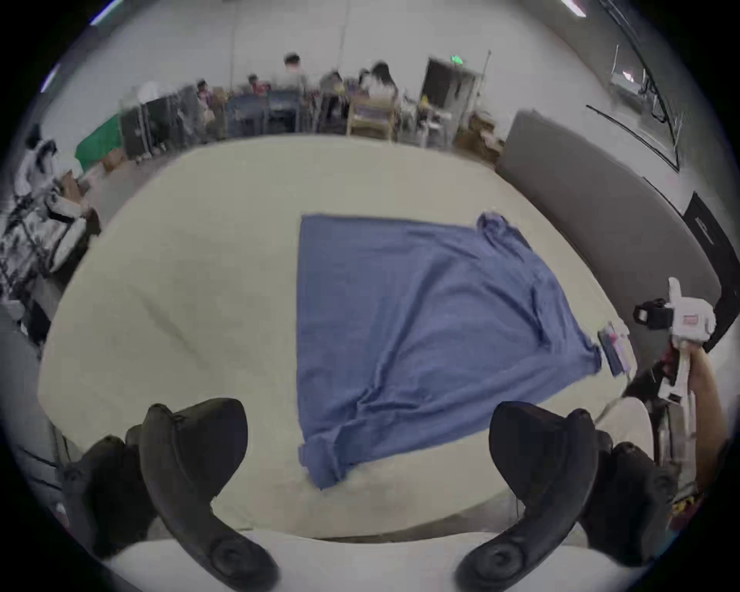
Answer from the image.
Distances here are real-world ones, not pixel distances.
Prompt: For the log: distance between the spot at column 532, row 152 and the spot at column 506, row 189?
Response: 32.6 centimeters

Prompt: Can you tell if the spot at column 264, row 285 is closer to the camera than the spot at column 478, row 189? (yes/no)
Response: Yes

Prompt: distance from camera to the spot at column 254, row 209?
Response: 46.9 centimeters

